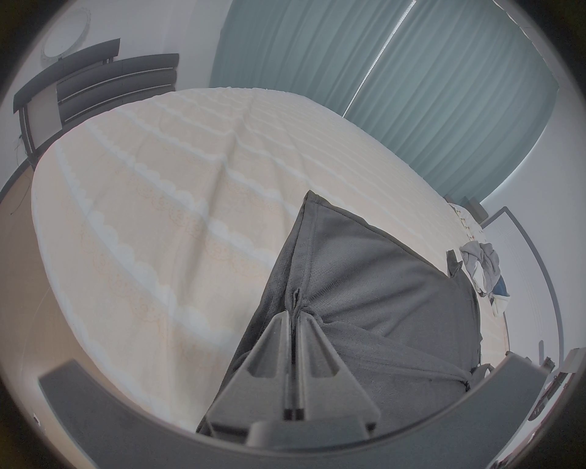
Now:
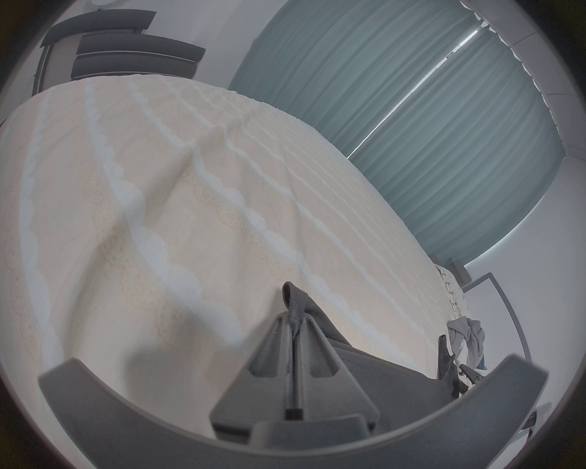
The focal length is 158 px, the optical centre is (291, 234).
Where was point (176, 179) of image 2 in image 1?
[232, 149]
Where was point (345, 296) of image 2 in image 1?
[340, 198]
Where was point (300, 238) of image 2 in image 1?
[306, 169]
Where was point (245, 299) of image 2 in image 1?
[283, 191]
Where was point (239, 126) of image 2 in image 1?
[248, 114]
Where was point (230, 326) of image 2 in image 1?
[279, 200]
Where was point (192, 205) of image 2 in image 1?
[246, 159]
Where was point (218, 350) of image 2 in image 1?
[275, 208]
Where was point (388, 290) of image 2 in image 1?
[379, 202]
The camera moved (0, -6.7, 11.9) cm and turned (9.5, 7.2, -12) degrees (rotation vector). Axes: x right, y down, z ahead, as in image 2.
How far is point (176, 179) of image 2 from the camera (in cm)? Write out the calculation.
Match in image 1: (232, 149)
Lens distortion: too large to triangulate
Estimated depth ≈ 10.6 cm
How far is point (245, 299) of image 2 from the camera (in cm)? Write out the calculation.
Match in image 1: (283, 191)
Lens distortion: small
Without the rotation = (283, 191) rotated by (-9.5, -7.2, 12) degrees = (270, 215)
Shift in y = 215 - 299 = -84 px
Pixels from centre = 215 - 234 = -19 px
Depth = (focal length × move down - pixels from centre × move ahead) / shift = (158 × (-6.7) - (-19) × 11.9) / (-84) = (-1058.6 - (-226.1)) / (-84) = -832.5 / (-84) = 9.9 cm
